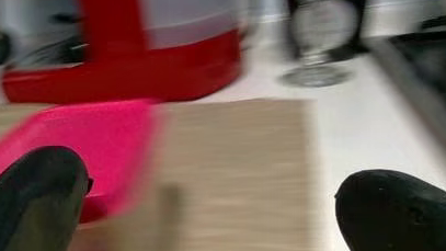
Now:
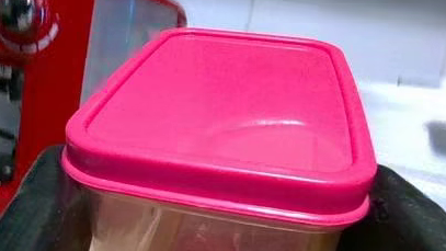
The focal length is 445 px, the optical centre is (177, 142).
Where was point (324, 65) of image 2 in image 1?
out of view
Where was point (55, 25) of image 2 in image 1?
out of view
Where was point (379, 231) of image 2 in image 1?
on the gripper
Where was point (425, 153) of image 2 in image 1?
out of view
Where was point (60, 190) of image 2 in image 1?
on the gripper
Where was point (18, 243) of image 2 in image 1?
on the gripper
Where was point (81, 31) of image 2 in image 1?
out of view
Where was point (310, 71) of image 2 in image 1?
out of view
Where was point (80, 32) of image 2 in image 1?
out of view
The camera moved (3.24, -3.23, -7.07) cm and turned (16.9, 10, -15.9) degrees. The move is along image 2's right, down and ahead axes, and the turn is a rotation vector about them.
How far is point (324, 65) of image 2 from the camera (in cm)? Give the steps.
Match in image 1: out of view, so can't triangulate
Depth by eye ≈ 12.9 cm
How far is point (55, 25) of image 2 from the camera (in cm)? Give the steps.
Match in image 1: out of view, so can't triangulate
Depth by eye ≈ 46.5 cm
